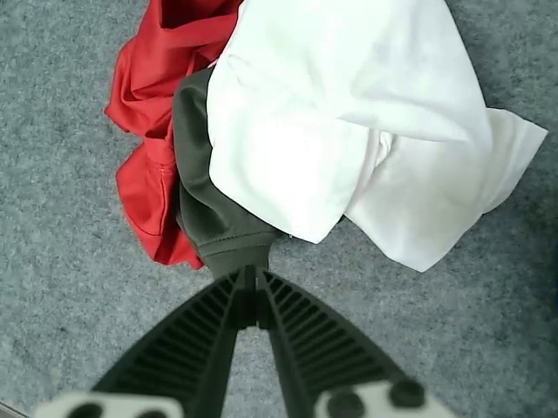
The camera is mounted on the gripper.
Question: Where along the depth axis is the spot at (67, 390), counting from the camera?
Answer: 31.1 cm

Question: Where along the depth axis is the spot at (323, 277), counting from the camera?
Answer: 28.0 cm

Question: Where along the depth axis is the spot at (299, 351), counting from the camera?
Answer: 9.2 cm

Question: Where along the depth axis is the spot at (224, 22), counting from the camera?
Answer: 23.1 cm

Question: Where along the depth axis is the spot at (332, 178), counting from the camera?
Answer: 19.7 cm

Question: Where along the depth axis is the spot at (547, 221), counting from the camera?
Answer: 25.5 cm

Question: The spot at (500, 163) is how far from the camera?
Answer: 23.6 cm

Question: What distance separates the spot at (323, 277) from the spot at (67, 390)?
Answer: 22.3 cm

